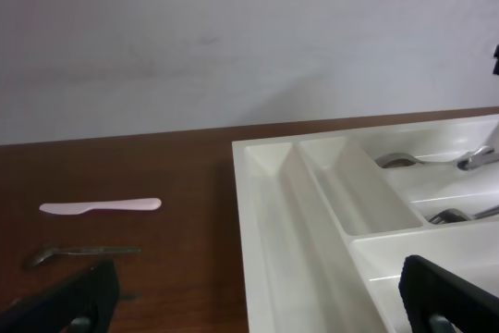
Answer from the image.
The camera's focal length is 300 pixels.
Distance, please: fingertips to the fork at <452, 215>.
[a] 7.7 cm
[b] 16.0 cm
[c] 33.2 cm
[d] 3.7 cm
[c] 33.2 cm
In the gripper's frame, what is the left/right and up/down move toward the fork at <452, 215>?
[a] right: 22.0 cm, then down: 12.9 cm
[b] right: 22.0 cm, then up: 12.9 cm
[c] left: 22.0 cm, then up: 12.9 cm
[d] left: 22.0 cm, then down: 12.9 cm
[a] right: 22.0 cm, then down: 12.9 cm
